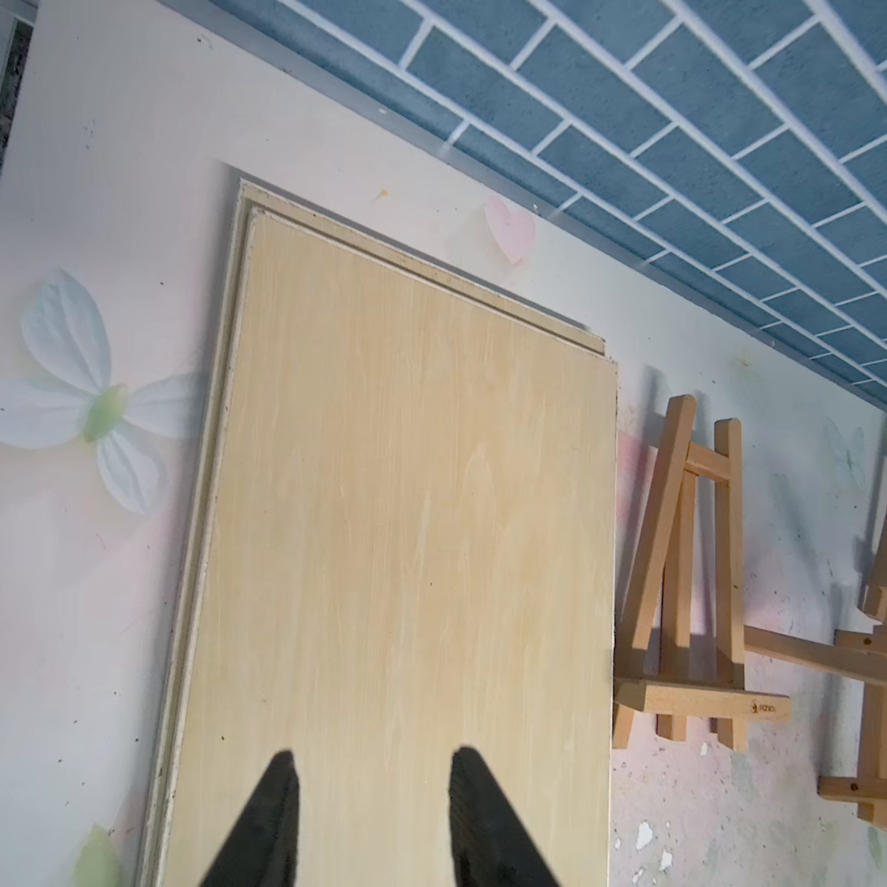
* **left or right from the fingertips to the board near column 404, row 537:** right
* **gripper lateral delta to the easel (inches; positive means right):** +10.4
